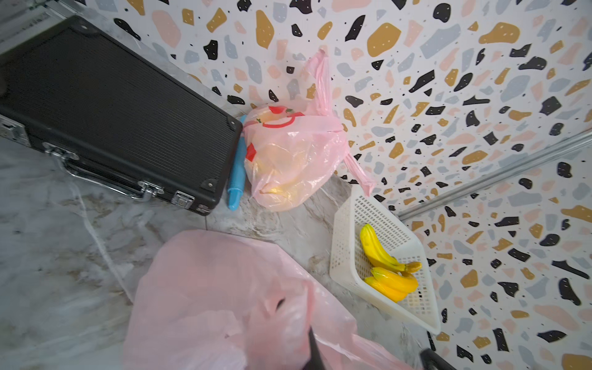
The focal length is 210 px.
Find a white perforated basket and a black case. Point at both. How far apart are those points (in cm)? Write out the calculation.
White perforated basket: pixel (360, 211), depth ≈ 61.7 cm
Black case: pixel (128, 129), depth ≈ 29.8 cm
Offset across the image ≈ 46.1 cm
Depth offset = 61.7 − 29.8 = 31.9 cm
Straight-line distance = √(offset across the image² + depth offset²) = √(46.1² + 31.9²) = 56.1 cm
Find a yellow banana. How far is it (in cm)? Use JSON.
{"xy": [404, 283], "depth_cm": 51.7}
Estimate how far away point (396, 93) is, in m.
0.528
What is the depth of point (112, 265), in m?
0.275
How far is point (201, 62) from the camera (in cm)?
48.5
